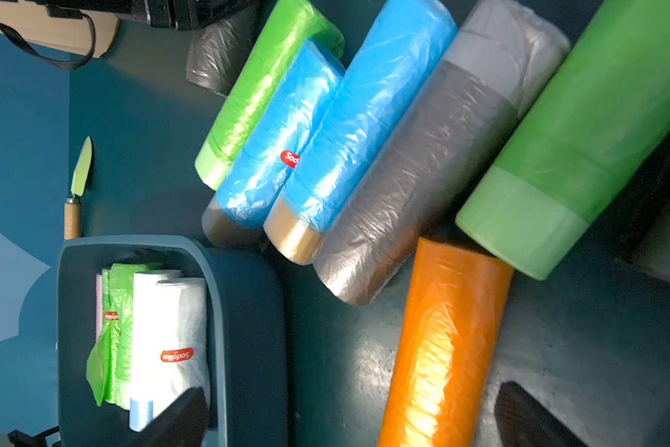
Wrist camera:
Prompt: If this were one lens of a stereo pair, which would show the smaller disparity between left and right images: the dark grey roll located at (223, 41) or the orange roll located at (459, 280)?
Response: The dark grey roll

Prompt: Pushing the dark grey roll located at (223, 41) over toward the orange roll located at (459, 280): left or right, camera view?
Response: Right

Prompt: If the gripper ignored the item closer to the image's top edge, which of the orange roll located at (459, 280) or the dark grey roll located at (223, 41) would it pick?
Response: The orange roll

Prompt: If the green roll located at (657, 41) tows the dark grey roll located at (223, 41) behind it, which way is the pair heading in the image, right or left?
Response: Right

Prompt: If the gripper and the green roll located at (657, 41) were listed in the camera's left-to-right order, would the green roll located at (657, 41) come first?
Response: No

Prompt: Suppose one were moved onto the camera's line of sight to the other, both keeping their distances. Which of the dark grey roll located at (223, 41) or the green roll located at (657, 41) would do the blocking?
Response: The green roll

